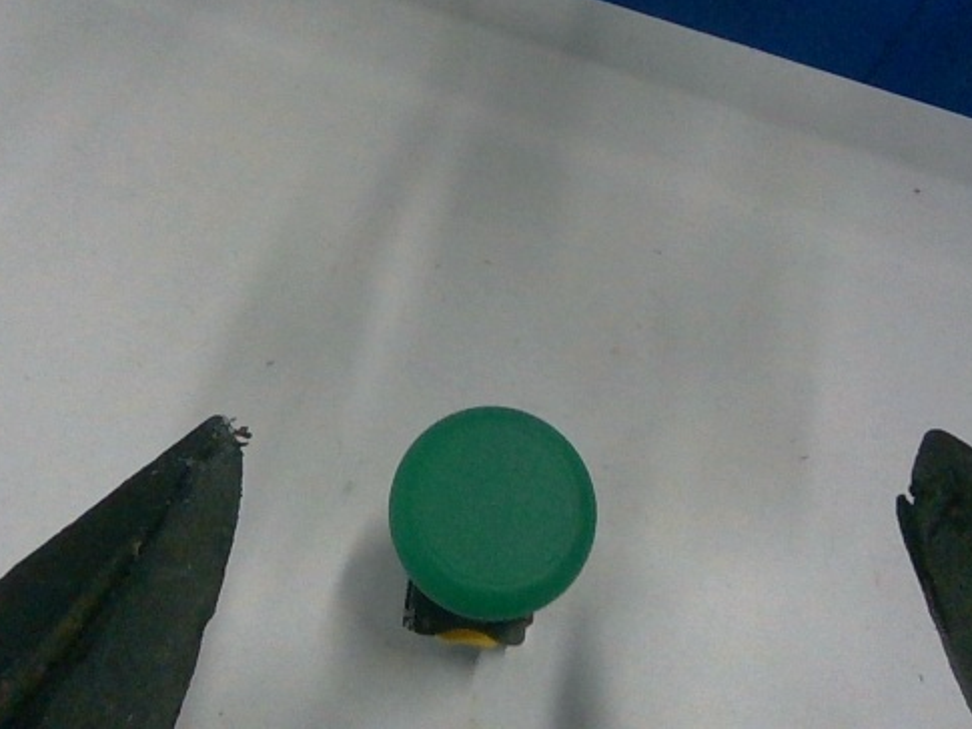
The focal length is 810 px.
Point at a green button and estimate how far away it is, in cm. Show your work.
Pixel: (492, 507)
Edges: (418, 439), (567, 587)
Size in the image = √((567 − 418)² + (587 − 439)²) = 210 px
True size ≈ 3.7 cm
Distance from the camera = focal length × true size / size in the image = 810 × 3.7 / 210 = 14.3 cm
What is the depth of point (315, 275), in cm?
25.0
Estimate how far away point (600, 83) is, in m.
0.306
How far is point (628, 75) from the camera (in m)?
0.309
